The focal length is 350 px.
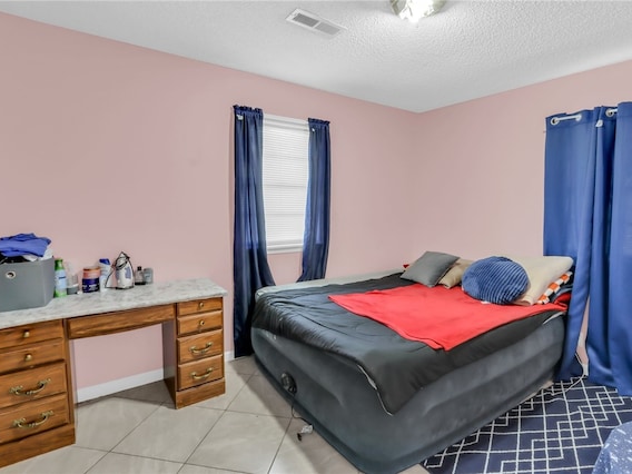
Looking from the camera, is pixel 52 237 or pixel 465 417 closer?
pixel 465 417

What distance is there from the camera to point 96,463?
1.88 metres

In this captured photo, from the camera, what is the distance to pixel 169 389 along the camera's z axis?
8.39ft

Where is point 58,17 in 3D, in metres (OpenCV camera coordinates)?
(-1.55, -1.32, 2.19)

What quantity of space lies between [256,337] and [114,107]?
1.97 meters

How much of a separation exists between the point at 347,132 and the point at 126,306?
8.52ft

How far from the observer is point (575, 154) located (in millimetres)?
2746

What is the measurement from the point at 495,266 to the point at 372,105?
7.01ft

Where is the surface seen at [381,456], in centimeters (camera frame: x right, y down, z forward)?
(31, 105, 168)

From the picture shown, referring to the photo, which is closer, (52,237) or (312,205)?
(52,237)

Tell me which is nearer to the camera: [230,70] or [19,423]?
[19,423]

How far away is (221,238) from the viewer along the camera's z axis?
2992 millimetres

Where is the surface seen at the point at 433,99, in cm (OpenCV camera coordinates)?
(123, -144, 364)

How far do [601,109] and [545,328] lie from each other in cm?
169

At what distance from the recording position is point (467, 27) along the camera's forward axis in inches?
84.5

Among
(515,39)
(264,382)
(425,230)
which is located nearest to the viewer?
(515,39)

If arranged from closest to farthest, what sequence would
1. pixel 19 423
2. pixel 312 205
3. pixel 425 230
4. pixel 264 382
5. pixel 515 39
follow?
pixel 19 423, pixel 515 39, pixel 264 382, pixel 312 205, pixel 425 230

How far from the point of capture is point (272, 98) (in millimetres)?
3152

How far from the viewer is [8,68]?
2.17 metres

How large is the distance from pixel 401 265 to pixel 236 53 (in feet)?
9.43

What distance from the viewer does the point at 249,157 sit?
299 cm

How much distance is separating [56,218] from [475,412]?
286cm

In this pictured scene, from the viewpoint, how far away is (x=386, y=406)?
5.19 ft
